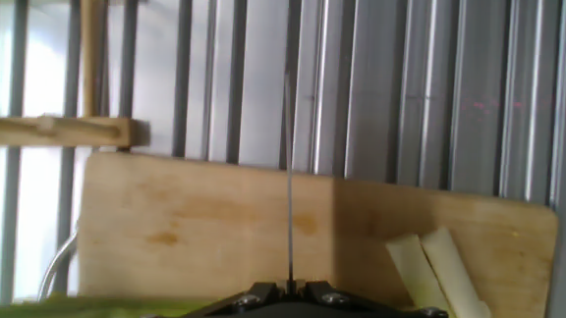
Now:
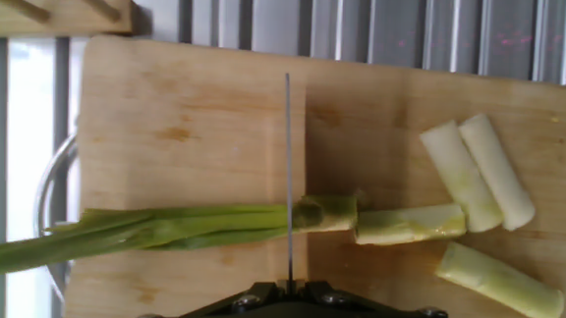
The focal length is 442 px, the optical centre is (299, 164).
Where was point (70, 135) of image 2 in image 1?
[72, 235]
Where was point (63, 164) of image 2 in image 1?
[65, 260]
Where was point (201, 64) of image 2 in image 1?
[192, 176]
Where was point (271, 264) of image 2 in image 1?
out of view
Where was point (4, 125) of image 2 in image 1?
[14, 223]
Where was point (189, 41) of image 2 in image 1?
[182, 155]
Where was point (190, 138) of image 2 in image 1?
[178, 242]
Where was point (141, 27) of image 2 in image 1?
[138, 141]
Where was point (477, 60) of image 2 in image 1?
[446, 176]
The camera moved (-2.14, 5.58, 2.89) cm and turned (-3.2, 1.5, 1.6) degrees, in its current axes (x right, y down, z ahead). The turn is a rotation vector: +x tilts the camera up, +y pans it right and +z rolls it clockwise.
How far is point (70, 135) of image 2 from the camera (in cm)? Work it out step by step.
Same point in image 1: (72, 235)
Lens distortion: small
With the camera's turn undone = (72, 235) rotated by (3.2, -1.5, -1.6) degrees = (61, 217)
Parallax in y = 217 - 135 = 82 px
Pixels from centre = 217 - 164 = 53 px
Depth = (focal length · move down - pixels from centre · move ahead) / parallax = (442 · 5.58 - 53 · 2.89) / 82 = (2466.36 - 153.17) / 82 = 2313.19 / 82 = 28.2 cm
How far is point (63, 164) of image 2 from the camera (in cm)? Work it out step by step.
Same point in image 1: (65, 260)
Lens distortion: small
With the camera's turn undone = (65, 260) rotated by (3.2, -1.5, -1.6) degrees = (55, 242)
Parallax in y = 242 - 164 = 78 px
Pixels from centre = 242 - 164 = 78 px
Depth = (focal length · move down - pixels from centre · move ahead) / parallax = (442 · 5.58 - 78 · 2.89) / 78 = (2466.36 - 225.42) / 78 = 2240.94 / 78 = 28.7 cm
